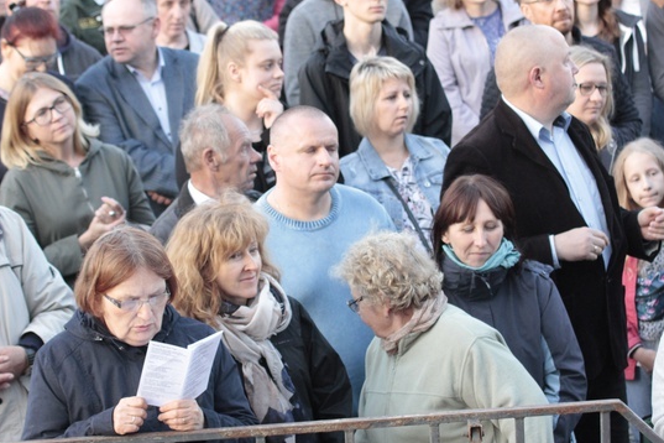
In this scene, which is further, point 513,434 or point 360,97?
point 360,97

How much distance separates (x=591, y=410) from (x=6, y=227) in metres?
3.34

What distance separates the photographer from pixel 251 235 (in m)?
9.83

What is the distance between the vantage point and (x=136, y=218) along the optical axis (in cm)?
1346

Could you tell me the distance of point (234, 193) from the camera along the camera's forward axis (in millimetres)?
10356

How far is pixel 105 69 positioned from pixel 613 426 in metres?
4.00

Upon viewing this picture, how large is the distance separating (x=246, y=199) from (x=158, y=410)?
6.41 ft

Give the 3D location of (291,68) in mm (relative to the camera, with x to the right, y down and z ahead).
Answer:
(-245, -916, 16682)

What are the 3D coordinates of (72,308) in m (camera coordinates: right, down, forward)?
(-1.08, 0.36, 11.56)

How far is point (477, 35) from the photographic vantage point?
17003 millimetres

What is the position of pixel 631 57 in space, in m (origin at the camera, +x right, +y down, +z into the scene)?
(1.88, -1.03, 17.51)

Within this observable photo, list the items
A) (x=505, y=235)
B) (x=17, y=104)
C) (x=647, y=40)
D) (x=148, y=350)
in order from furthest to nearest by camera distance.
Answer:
(x=647, y=40) → (x=17, y=104) → (x=505, y=235) → (x=148, y=350)

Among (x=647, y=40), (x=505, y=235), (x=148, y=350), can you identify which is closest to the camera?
(x=148, y=350)

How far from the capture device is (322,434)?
10144mm

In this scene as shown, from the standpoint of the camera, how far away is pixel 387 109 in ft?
43.2

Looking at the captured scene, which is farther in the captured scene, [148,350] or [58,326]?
[58,326]

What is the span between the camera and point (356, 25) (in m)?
15.4

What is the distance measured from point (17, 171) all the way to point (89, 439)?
4.55m

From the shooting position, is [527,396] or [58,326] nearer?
[527,396]

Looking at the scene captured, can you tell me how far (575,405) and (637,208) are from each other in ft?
17.5

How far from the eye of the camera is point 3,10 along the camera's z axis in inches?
684

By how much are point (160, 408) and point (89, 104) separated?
6676 millimetres

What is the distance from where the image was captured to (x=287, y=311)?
9.95 meters
